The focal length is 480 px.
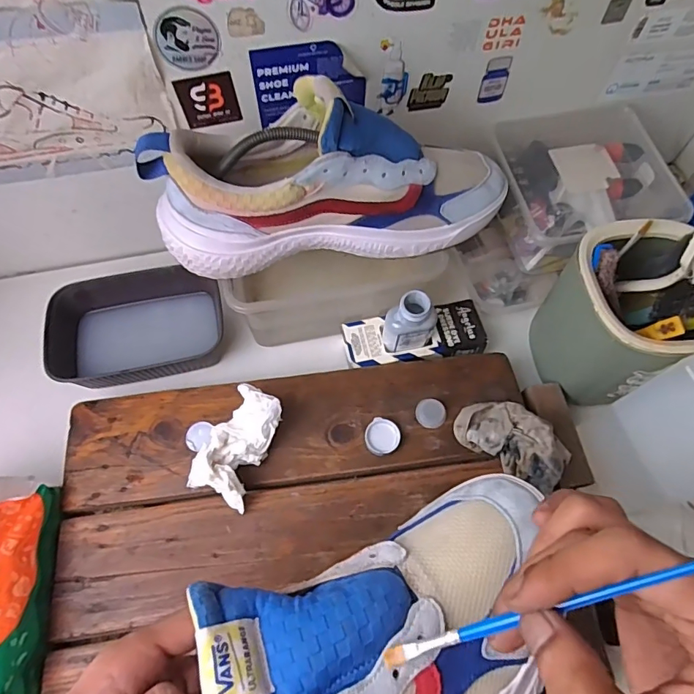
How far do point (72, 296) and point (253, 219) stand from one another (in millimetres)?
243

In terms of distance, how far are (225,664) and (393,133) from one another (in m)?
0.353

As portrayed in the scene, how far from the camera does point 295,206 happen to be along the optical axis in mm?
376

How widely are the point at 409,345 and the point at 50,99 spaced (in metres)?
0.373

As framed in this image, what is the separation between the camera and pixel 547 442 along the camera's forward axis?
15.47 inches

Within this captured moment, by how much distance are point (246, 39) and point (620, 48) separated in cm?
36.0

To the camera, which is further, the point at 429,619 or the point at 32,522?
the point at 32,522

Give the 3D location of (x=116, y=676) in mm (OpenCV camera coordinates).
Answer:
(-97, 139, 203)

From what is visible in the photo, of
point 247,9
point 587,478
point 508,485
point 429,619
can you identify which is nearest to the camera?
point 429,619

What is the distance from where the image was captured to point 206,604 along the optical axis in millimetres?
218

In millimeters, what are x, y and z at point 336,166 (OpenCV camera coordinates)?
(-8, -131, 350)

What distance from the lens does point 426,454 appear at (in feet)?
1.401

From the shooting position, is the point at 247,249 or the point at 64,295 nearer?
the point at 247,249

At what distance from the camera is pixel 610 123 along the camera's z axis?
0.527 m

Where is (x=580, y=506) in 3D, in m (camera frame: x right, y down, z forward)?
(0.101, 0.069, 0.208)

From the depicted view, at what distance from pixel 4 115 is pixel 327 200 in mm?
271

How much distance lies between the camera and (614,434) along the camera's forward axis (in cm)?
41.1

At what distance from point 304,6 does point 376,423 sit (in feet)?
1.116

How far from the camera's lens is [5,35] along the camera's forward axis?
343mm

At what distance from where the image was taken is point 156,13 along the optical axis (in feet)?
1.155

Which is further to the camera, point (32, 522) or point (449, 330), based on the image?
point (449, 330)

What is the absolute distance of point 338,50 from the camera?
1.331ft

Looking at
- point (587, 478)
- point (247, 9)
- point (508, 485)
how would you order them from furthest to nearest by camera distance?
point (587, 478)
point (247, 9)
point (508, 485)
